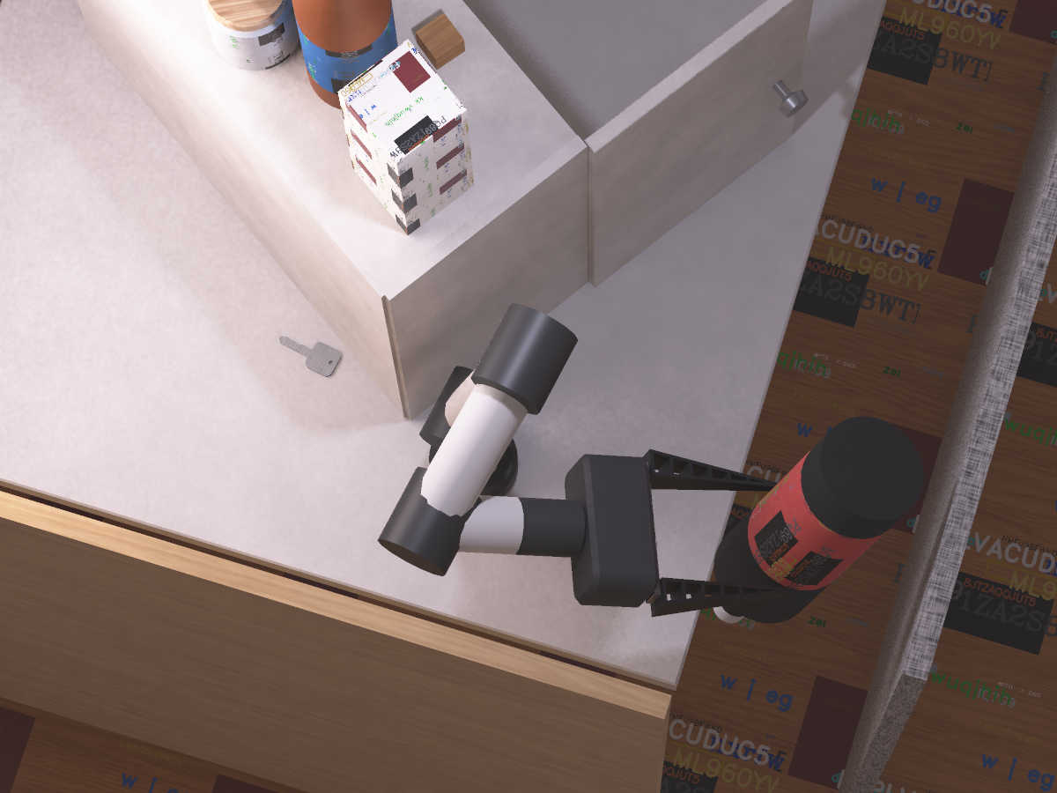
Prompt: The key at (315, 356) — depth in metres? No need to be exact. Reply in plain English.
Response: Somewhere near 3.7 m.

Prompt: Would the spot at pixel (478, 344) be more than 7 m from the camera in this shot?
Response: No

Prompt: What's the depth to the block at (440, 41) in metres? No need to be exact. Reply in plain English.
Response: I'd estimate 3.3 m.

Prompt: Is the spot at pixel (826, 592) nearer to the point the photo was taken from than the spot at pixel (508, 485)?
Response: No

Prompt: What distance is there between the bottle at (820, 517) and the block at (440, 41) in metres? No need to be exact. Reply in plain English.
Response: The distance is about 0.5 m.

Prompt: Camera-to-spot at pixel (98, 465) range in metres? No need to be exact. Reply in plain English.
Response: 3.7 m, roughly.

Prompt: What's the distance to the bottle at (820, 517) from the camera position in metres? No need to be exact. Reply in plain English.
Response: Depth: 3.2 m.

